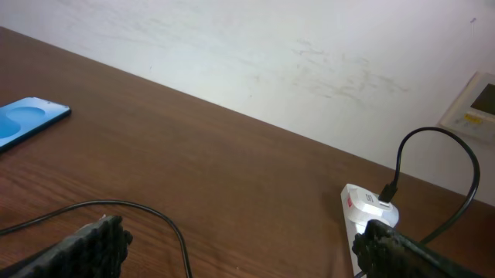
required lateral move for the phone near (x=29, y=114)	left
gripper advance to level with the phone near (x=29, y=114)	11.3 inches
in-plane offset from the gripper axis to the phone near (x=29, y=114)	13.1 inches left; 2.1 inches down
